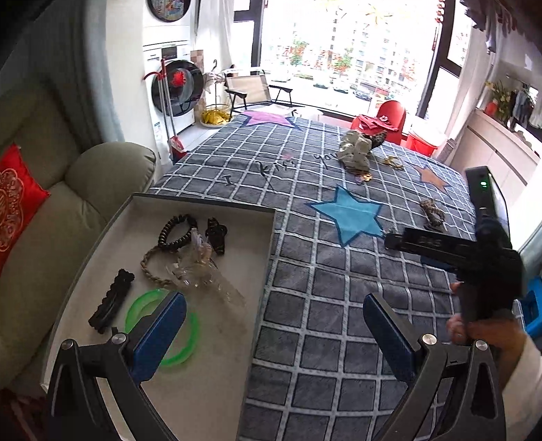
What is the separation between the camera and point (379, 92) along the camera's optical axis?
1658mm

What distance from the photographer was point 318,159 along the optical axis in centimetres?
41.2

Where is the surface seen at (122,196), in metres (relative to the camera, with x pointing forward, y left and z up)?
(0.446, 0.377, 0.067)

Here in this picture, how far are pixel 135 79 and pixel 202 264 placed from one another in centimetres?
112.7

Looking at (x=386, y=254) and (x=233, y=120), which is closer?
(x=386, y=254)

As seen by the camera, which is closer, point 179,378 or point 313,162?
point 179,378

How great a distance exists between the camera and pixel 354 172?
392 millimetres

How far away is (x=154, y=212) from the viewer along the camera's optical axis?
10.27 inches

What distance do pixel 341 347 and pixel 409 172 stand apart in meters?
0.446

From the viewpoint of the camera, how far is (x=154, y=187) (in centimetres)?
32.5

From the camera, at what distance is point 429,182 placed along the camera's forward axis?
1.359 ft

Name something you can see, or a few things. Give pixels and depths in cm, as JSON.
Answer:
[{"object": "tray", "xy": [203, 394], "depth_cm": 13.0}]

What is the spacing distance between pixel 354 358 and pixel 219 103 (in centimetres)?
223.3

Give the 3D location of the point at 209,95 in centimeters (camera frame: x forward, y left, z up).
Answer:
(176.2, 59.2, 122.0)

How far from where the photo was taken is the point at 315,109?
1.850m

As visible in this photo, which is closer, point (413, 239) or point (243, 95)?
point (413, 239)

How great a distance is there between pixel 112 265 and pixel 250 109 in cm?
156.4

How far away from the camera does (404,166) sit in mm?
451
